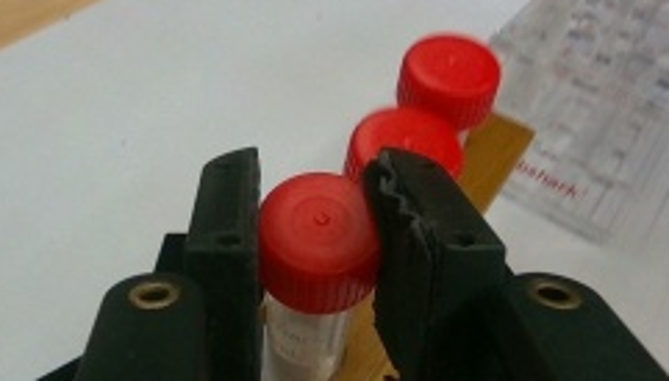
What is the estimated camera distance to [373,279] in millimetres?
87

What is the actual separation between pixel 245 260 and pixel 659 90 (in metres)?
0.222

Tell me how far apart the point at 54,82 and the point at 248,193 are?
266 mm

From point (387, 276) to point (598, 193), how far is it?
8.41 inches

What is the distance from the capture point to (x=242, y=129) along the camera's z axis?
0.990 ft

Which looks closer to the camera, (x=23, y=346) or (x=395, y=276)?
(x=395, y=276)

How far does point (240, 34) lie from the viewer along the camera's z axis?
1.166 feet

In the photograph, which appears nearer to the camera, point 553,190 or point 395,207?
point 395,207

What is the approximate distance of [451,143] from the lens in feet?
0.325

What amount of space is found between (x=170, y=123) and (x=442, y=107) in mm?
200

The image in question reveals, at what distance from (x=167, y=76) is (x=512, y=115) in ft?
0.580

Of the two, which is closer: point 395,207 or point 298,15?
point 395,207

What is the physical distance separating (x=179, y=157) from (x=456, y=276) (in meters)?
0.229

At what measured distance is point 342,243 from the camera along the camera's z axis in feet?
0.271

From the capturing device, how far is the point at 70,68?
12.42 inches

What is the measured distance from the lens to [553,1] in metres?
0.236

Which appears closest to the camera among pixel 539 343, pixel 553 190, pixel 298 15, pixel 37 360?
pixel 539 343

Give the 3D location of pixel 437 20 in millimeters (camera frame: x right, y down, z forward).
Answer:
(64, -107, 390)

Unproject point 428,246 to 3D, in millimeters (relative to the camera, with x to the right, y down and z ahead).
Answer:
(11, 7, 74)

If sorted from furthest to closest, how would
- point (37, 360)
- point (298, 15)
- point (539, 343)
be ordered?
point (298, 15), point (37, 360), point (539, 343)

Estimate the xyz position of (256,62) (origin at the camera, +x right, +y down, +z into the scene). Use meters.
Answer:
(-0.045, -0.073, 0.340)

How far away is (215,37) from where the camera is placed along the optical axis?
0.351m

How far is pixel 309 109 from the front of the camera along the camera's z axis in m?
0.318
